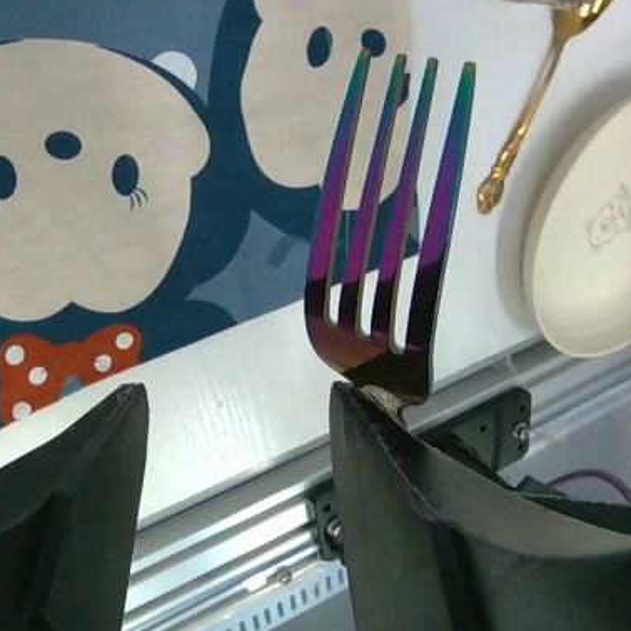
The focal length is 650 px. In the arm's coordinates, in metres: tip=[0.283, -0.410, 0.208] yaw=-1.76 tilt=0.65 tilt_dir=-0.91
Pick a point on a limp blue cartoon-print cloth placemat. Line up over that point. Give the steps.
Limp blue cartoon-print cloth placemat: at (10, 151)
Where the gripper would land: (60, 216)
Error right in the image ≈ -0.018 m
Error up in the image ≈ 0.032 m
Image right, in the arm's axes = (cos(yaw), sin(yaw)) = (cos(-1.76), sin(-1.76)) = (-0.188, -0.982)
Image up, in the arm's axes = (-sin(yaw), cos(yaw)) = (0.982, -0.188)
Move = error right × image right + error up × image up = -0.018 × (-0.188, -0.982) + 0.032 × (0.982, -0.188) = (0.035, 0.012) m
New position = tip + move = (0.283, -0.410) + (0.035, 0.012) = (0.318, -0.398) m
Distance to move = √(0.035² + 0.012²) = 0.037 m
Lined up already (within 0.02 m)? 0.037 ≥ 0.02, so no
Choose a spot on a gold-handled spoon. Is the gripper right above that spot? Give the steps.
Gold-handled spoon: at (575, 20)
Where the gripper would land: (60, 216)
Error right in the image ≈ 0.312 m
Error up in the image ≈ 0.085 m
Image right, in the arm's axes = (cos(yaw), sin(yaw)) = (cos(-1.76), sin(-1.76)) = (-0.188, -0.982)
Image up, in the arm's axes = (-sin(yaw), cos(yaw)) = (0.982, -0.188)
Move = error right × image right + error up × image up = 0.312 × (-0.188, -0.982) + 0.085 × (0.982, -0.188) = (0.025, -0.322) m
New position = tip + move = (0.283, -0.410) + (0.025, -0.322) = (0.308, -0.732) m
Distance to move = √(0.025² + (-0.322)²) = 0.323 m
Lined up (within 0.02 m)? 0.323 ≥ 0.02, so no
